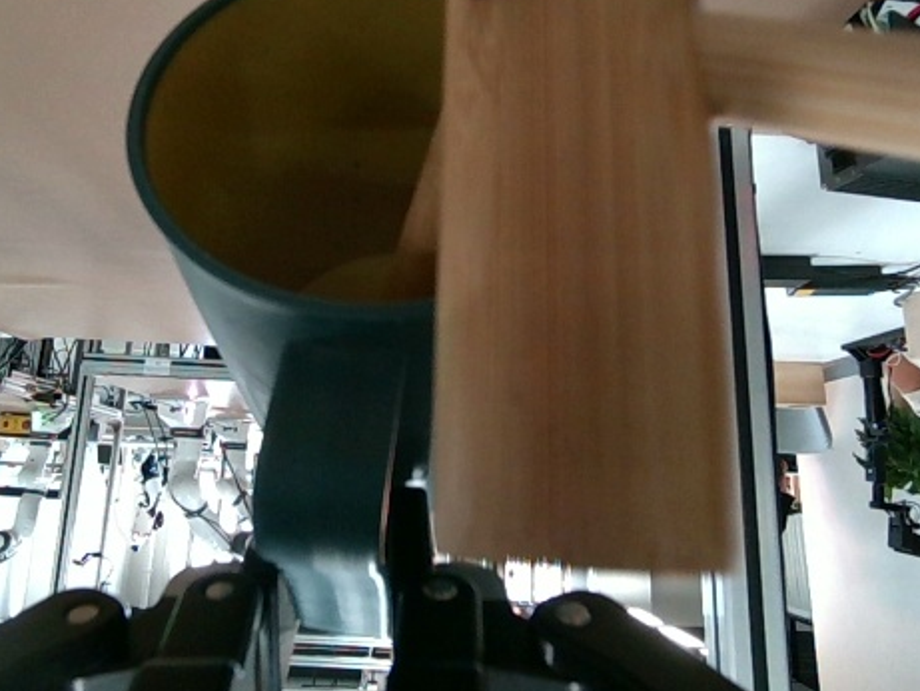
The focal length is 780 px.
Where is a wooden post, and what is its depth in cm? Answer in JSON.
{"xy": [581, 358], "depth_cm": 8.6}
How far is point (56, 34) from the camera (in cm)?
52.8
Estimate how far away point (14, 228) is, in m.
0.962
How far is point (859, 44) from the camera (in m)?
0.090
